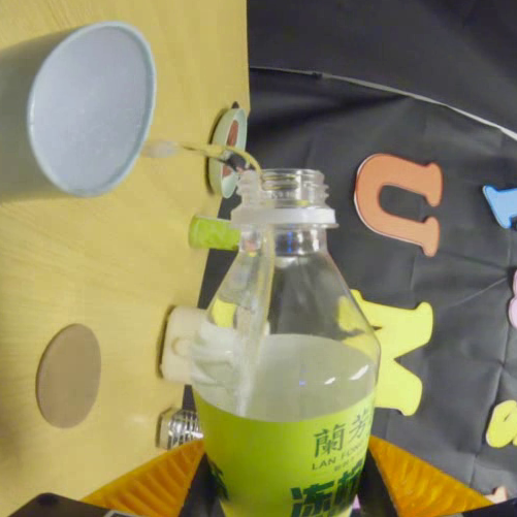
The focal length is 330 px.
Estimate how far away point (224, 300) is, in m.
0.098
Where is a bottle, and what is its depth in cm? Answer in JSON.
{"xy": [285, 348], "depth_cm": 9.0}
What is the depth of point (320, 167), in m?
0.784
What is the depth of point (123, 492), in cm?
8.2
